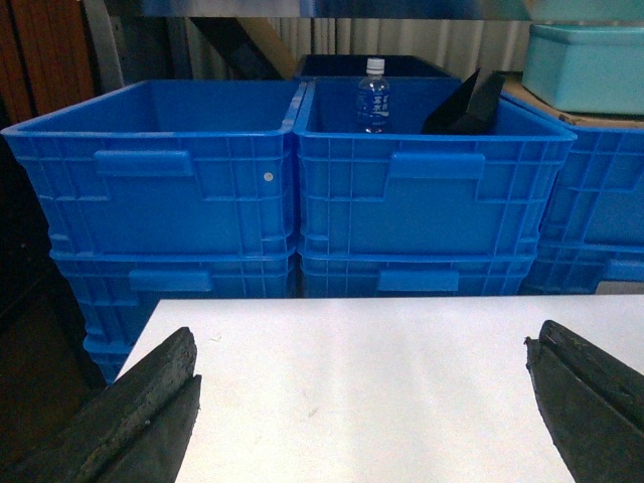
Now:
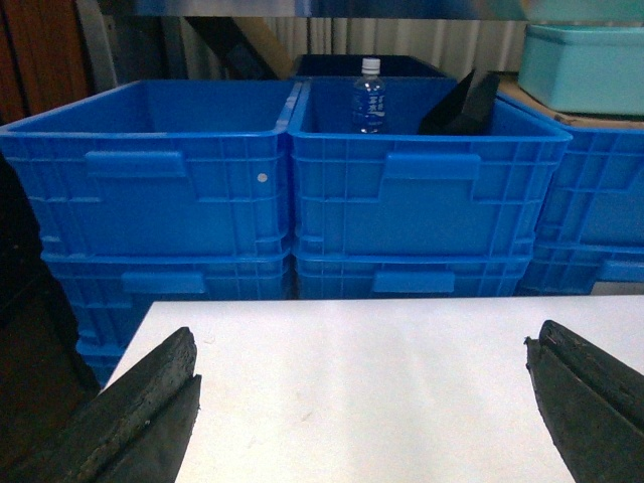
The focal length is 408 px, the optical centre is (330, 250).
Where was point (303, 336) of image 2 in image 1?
[308, 334]
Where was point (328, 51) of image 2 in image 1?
[332, 51]
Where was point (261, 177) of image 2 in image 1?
[267, 176]
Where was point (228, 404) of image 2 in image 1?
[235, 400]
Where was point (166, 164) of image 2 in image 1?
[174, 163]
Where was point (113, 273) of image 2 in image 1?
[120, 271]
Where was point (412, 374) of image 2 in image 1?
[416, 372]
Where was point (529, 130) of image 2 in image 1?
[534, 130]
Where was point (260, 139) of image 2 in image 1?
[266, 138]
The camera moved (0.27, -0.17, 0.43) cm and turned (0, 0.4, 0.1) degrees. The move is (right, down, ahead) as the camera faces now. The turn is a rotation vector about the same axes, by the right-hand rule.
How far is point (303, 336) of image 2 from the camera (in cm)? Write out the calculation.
Same point in image 1: (308, 334)
Lens distortion: small
Corrected for the turn = (308, 334) rotated by (0, -0.4, -0.1) degrees = (305, 334)
Parallax in x = 305 - 303 = 2 px, too small to triangulate
Estimated depth ≈ 46.9 cm
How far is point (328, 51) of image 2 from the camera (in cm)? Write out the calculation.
Same point in image 1: (332, 51)
Lens distortion: small
Corrected for the turn = (332, 51) rotated by (0, -0.4, -0.1) degrees = (329, 51)
Parallax in x = 329 - 328 = 1 px, too small to triangulate
Estimated depth ≈ 183.2 cm
